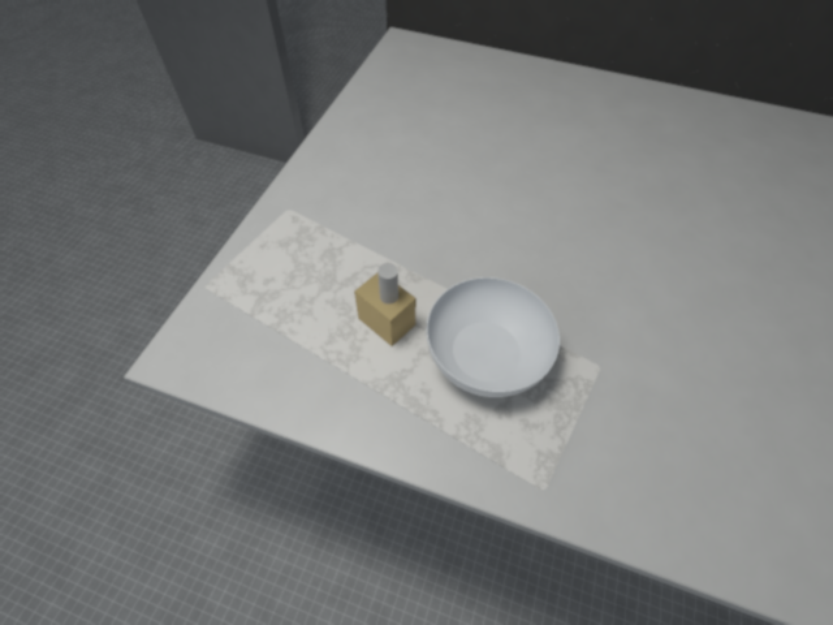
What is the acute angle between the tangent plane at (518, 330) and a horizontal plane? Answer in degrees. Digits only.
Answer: 32
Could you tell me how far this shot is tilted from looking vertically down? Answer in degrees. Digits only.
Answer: 33
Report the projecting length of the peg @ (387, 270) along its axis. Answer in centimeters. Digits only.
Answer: 6.2
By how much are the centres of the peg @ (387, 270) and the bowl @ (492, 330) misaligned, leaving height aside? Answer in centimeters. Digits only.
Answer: 15.9
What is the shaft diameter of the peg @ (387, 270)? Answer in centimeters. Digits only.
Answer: 2.7
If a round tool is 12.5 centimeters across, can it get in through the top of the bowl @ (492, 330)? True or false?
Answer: true
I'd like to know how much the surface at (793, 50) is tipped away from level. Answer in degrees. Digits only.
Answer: 90
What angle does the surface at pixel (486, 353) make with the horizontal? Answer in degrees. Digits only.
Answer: 0
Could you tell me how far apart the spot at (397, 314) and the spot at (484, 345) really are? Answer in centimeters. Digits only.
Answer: 15.3
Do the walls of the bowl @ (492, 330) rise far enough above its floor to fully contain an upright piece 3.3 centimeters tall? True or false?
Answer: true
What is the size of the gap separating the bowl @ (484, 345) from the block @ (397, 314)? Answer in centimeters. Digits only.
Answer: 2.5
